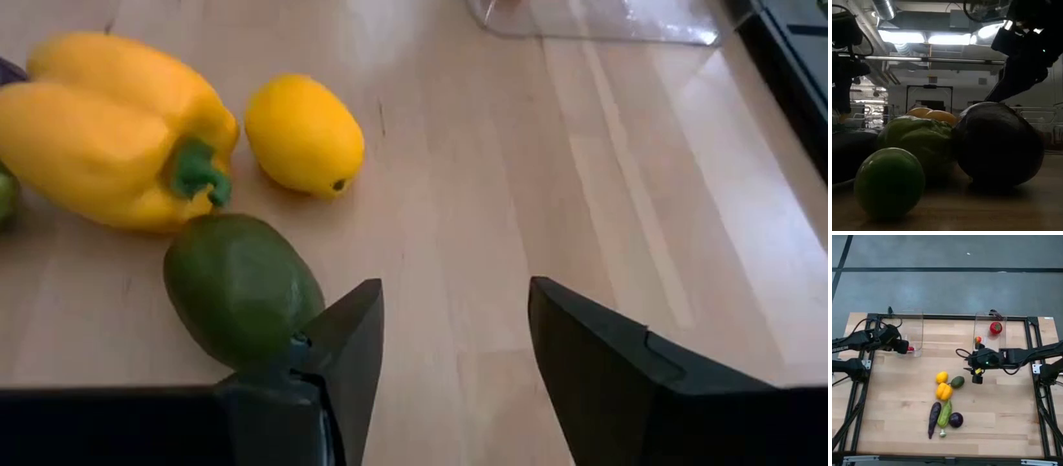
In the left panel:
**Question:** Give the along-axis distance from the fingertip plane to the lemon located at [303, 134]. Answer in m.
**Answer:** around 0.100m

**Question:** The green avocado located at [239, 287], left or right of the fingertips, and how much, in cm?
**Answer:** 7.3cm left

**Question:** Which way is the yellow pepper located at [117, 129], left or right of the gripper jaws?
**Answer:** left

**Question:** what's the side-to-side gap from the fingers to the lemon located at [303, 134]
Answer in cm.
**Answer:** 5.9cm left

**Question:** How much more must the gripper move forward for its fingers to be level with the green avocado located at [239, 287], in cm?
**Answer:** around 4.0cm

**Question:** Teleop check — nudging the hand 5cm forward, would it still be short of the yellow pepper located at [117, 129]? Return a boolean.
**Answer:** true

